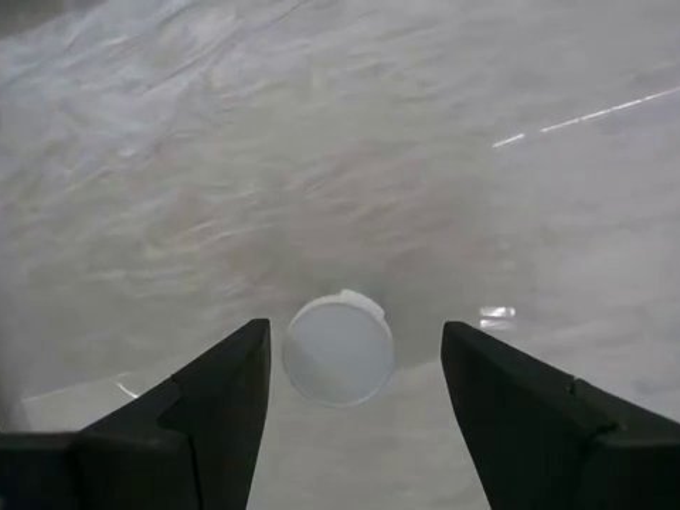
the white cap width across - 1 inch
